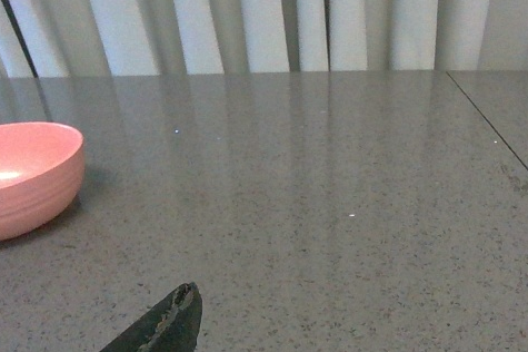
Query: To center the gripper on the bowl at x=22, y=189, go left or right?
Result: left
Query: How far does the arm still need to advance before the fingertips are even with the bowl at x=22, y=189? Use centimetres. Leave out the unit.
Result: 17.5
